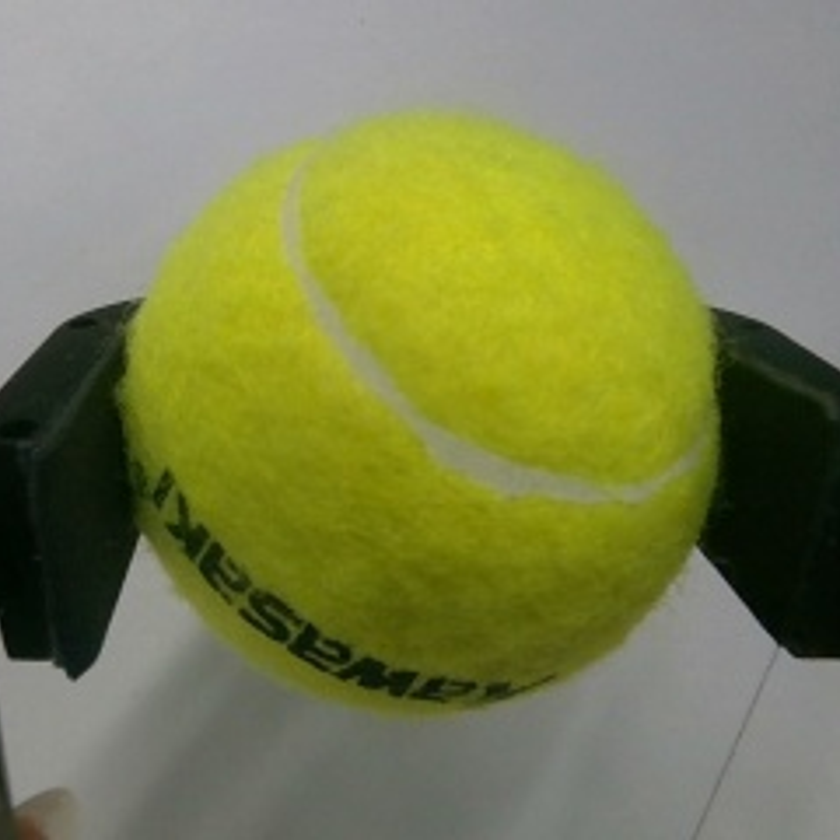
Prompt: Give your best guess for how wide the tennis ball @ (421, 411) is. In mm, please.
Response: 65 millimeters.

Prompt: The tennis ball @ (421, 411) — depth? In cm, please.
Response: 6.9 centimeters.

